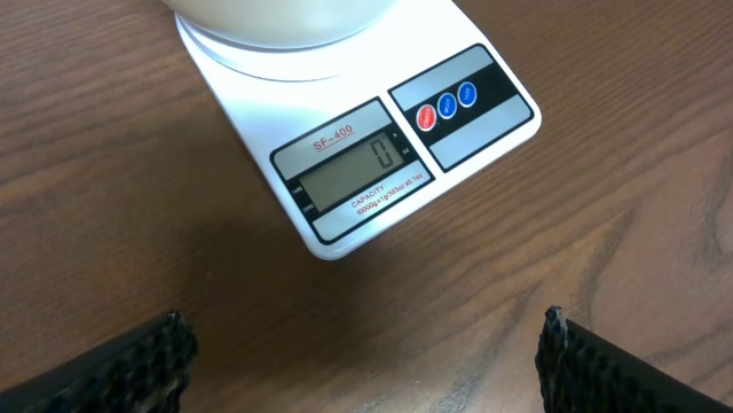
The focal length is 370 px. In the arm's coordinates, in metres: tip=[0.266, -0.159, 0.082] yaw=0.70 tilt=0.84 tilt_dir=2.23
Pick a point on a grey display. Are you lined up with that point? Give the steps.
Grey display: pixel (364, 162)
Spot straight below the gripper: (358, 347)
Gap right in the picture ≈ 0.002 m
Gap up in the picture ≈ 0.089 m
Picture right, in the arm's axes = (cos(yaw), sin(yaw)) = (cos(0.70), sin(0.70)) = (0.765, 0.644)
Picture up, in the arm's axes = (-sin(yaw), cos(yaw)) = (-0.644, 0.765)
Move = gap right × picture right + gap up × picture up = 0.002 × (0.765, 0.644) + 0.089 × (-0.644, 0.765) = (-0.056, 0.069) m
Target = tip + move = (0.266, -0.159) + (-0.056, 0.069) = (0.210, -0.090) m
Distance to move = √((-0.056)² + 0.069²) = 0.089 m
Lined up (within 0.02 m)? 0.089 ≥ 0.02, so no
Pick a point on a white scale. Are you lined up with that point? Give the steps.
White scale: pixel (393, 108)
Spot straight below the gripper: (358, 347)
Gap right in the picture ≈ 0.016 m
Gap up in the picture ≈ 0.120 m
Picture right, in the arm's axes = (cos(yaw), sin(yaw)) = (cos(0.70), sin(0.70)) = (0.765, 0.644)
Picture up, in the arm's axes = (-sin(yaw), cos(yaw)) = (-0.644, 0.765)
Move = gap right × picture right + gap up × picture up = 0.016 × (0.765, 0.644) + 0.120 × (-0.644, 0.765) = (-0.065, 0.102) m
Target = tip + move = (0.266, -0.159) + (-0.065, 0.102) = (0.201, -0.057) m
Distance to move = √((-0.065)² + 0.102²) = 0.121 m
Lined up (within 0.02 m)? 0.121 ≥ 0.02, so no
